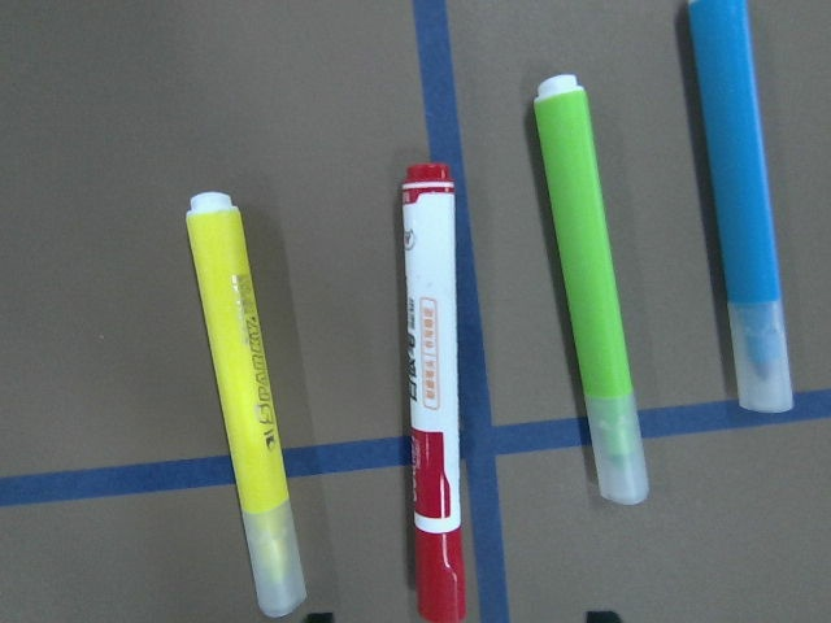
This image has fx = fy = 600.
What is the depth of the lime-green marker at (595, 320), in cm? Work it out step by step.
True size ~ 13.3 cm
Edge pixels: (556, 75), (624, 502)
Size in the image = sqrt((624 - 556)**2 + (502 - 75)**2) = 432 px
Depth = focal length * true size / size in the image = 600 * 13.3 / 432 = 18.5 cm
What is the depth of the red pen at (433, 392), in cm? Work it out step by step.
True size ~ 1.5 cm
Edge pixels: (409, 394), (457, 392)
Size in the image = sqrt((457 - 409)**2 + (394 - 392)**2) = 48 px
Depth = focal length * true size / size in the image = 600 * 1.5 / 48 = 18.8 cm
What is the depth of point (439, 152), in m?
0.188
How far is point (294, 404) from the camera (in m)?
0.198
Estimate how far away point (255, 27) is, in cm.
18.1
